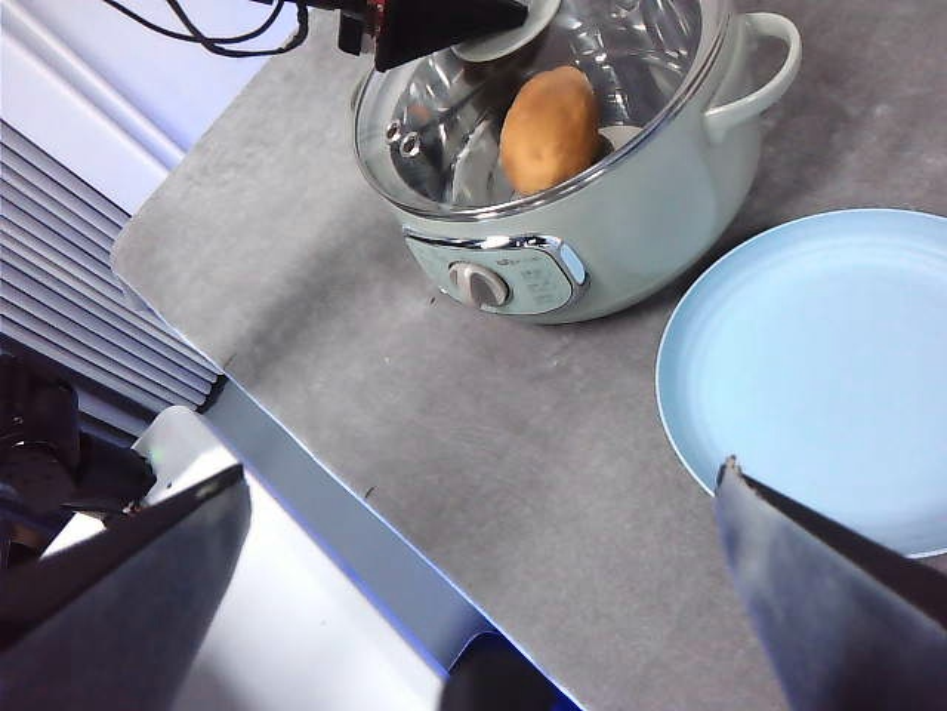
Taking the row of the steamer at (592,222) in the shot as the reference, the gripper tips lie below it.
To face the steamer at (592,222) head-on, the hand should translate 6 cm right and 1 cm up.
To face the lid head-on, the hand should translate 3 cm left and 4 cm up.
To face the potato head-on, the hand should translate 4 cm right and 5 cm up.
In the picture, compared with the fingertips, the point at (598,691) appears lower.
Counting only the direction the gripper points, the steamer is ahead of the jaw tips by 25 cm.
